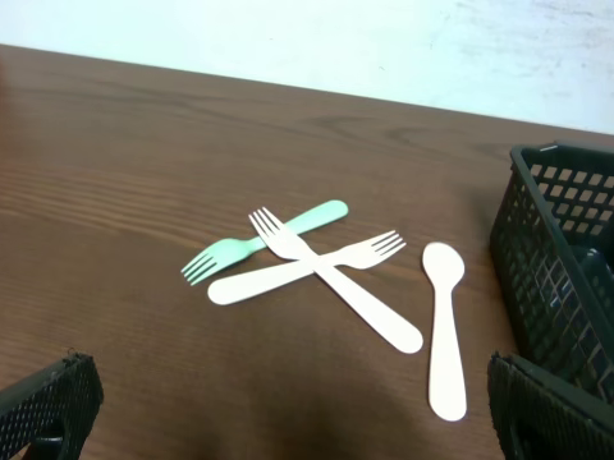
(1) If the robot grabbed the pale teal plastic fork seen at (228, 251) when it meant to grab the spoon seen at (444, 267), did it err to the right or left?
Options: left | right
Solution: left
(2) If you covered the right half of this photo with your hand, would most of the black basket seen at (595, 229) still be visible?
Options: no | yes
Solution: no
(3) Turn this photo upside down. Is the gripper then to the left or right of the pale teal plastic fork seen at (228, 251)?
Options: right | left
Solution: left
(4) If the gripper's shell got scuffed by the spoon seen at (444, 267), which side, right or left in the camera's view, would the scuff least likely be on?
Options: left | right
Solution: left
